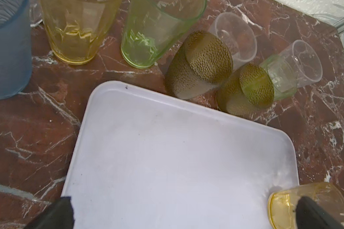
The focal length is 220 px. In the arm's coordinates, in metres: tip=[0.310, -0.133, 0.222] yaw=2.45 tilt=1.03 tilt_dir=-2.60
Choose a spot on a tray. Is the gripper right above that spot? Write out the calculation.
Tray: at (172, 161)
Where the gripper would land: (99, 206)
Offset right in the image ≈ 0.092 m
Offset up in the image ≈ 0.054 m
Image right, in the arm's axes = (cos(yaw), sin(yaw)) = (cos(2.45), sin(2.45)) = (-0.770, 0.638)
Image up, in the arm's axes = (-sin(yaw), cos(yaw)) = (-0.638, -0.770)
Move = offset right · image right + offset up · image up = 0.092 · (-0.770, 0.638) + 0.054 · (-0.638, -0.770) = (-0.105, 0.017) m
Goal = tip + move = (0.310, -0.133) + (-0.105, 0.017) = (0.205, -0.116) m
Length of the move = √((-0.105)² + 0.017²) = 0.106 m
Lined up (within 0.02 m)? 0.106 ≥ 0.02, so no
